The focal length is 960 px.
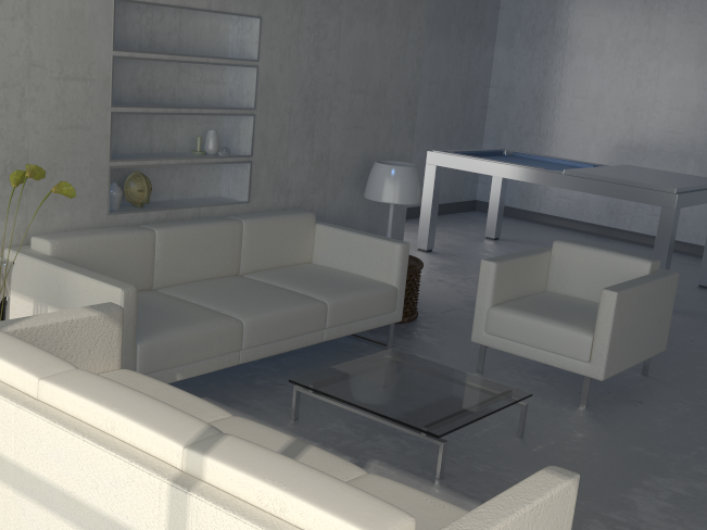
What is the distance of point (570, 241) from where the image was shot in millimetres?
5232

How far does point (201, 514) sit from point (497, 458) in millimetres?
2050

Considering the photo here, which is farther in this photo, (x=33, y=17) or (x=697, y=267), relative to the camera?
(x=697, y=267)

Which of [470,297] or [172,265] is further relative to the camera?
[470,297]

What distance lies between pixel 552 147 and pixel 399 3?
162 inches

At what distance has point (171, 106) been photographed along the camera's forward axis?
4.75m

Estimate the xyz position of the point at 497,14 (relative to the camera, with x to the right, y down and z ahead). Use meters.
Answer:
(1.48, -2.56, 9.89)

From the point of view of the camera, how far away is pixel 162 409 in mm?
2381

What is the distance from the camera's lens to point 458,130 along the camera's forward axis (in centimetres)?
978

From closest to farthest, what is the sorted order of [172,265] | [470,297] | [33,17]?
[33,17]
[172,265]
[470,297]

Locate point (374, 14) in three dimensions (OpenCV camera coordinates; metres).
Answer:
(0.13, -1.49, 5.80)

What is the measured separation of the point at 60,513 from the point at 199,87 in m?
3.13

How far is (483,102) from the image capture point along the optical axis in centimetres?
1003

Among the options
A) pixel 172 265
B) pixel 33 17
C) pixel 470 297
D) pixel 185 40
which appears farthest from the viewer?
pixel 470 297

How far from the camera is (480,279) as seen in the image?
16.0 feet

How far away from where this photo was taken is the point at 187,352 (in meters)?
4.00

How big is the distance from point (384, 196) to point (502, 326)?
1.20m

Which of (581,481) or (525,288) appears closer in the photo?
(581,481)

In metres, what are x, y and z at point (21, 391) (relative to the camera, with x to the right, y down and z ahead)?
(-0.89, 0.34, 2.60)

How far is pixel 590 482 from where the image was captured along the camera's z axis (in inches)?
148

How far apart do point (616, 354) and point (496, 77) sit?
5.93 metres

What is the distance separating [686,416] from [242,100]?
9.23 ft

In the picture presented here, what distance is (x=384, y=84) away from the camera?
6.02 m
